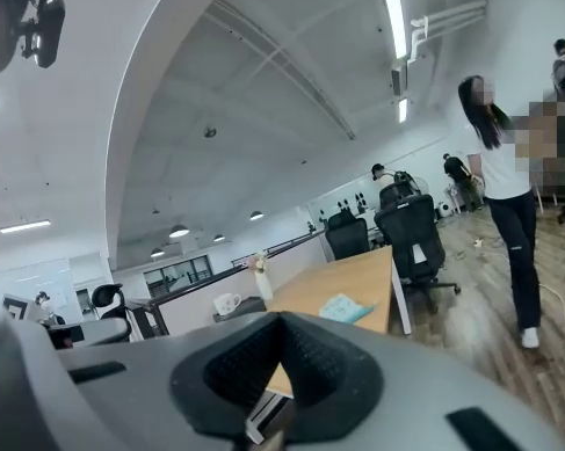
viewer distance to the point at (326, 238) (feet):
7
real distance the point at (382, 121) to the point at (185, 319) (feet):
21
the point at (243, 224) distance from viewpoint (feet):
20
